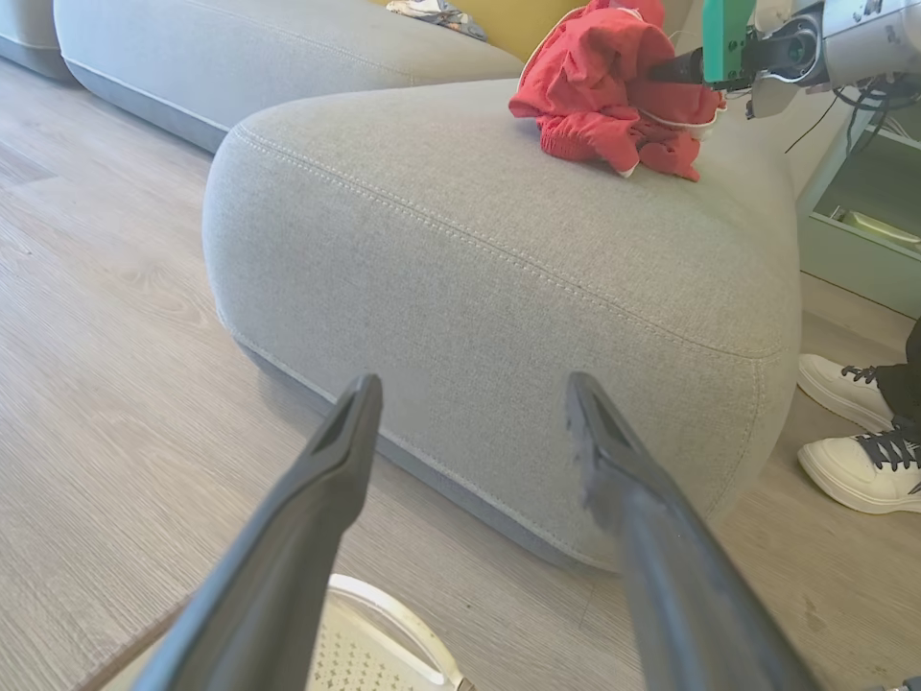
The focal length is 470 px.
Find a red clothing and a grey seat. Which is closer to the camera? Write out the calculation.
Red clothing: at (615, 96), depth ≈ 41.9 cm
Grey seat: at (490, 241), depth ≈ 34.2 cm
Compare the depths: 34.2 < 41.9
Closer to the camera: grey seat
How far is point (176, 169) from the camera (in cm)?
102.3
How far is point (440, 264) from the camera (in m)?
0.35
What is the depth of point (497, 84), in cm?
66.0
